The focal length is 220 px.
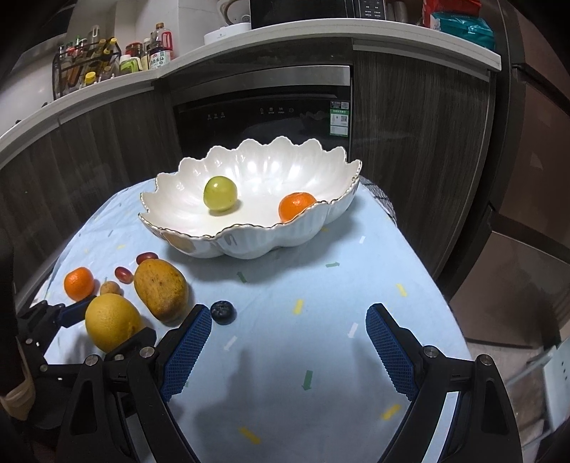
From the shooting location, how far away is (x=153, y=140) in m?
0.595

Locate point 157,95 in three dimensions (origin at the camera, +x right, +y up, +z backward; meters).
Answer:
(-0.455, 0.522, -0.530)

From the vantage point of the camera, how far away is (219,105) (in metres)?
0.520

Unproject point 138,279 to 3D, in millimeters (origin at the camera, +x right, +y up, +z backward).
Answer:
(-141, -32, -170)

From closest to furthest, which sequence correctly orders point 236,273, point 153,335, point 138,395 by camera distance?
1. point 138,395
2. point 153,335
3. point 236,273

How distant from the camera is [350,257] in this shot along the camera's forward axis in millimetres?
219

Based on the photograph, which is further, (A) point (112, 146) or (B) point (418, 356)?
(A) point (112, 146)

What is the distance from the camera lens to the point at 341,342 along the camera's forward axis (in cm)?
15.1

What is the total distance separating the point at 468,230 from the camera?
1.368ft

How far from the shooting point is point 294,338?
0.515 feet

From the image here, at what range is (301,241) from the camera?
7.90 inches

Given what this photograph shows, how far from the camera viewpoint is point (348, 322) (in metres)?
0.163

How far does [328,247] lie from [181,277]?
153 mm

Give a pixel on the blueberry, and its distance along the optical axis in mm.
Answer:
[223, 312], 168 mm

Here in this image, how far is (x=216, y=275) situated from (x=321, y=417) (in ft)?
0.538

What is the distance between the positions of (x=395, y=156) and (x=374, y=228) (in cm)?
29.7

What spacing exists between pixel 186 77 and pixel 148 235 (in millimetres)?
563

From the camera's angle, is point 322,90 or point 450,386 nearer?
point 450,386
